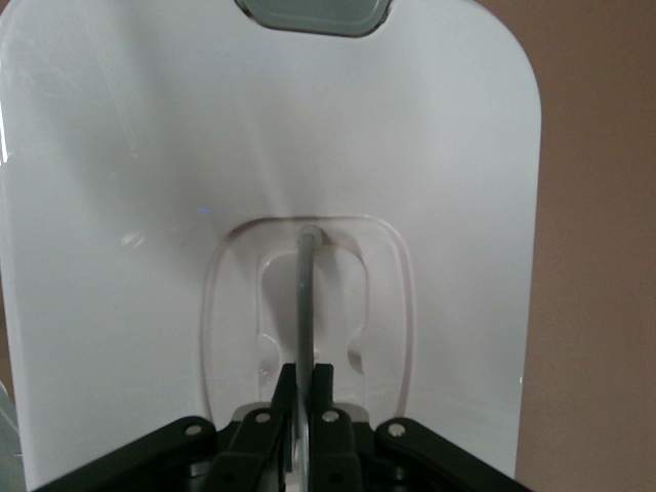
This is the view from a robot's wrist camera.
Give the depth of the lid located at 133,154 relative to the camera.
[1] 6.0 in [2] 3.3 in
[1] 6.0 in

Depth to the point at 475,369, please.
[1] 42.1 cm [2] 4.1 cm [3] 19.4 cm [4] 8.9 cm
[3] 19.4 cm

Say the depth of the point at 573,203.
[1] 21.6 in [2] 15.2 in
[2] 15.2 in

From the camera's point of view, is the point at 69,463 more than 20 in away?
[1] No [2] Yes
[1] No

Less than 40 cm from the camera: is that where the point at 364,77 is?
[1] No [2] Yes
[2] Yes

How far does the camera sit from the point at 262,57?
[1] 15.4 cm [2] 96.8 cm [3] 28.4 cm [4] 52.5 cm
[1] 15.4 cm

